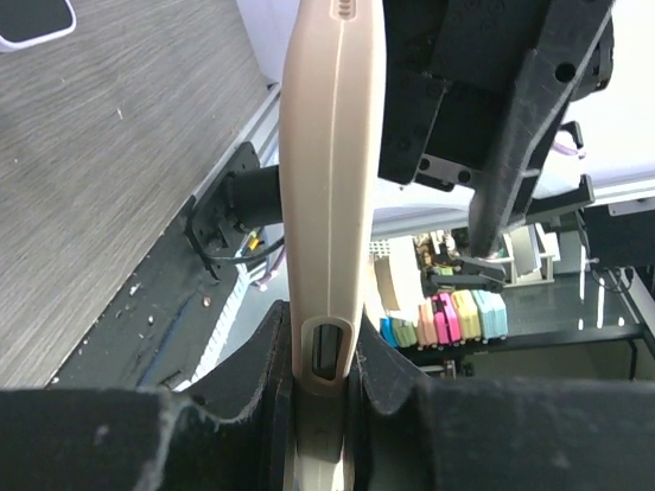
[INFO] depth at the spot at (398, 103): 209mm
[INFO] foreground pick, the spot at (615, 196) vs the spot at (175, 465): The spot at (175, 465)
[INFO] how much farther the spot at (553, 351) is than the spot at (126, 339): 4400mm
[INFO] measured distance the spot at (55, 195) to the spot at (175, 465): 304mm
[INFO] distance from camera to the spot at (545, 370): 4695mm
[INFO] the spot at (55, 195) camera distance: 290mm
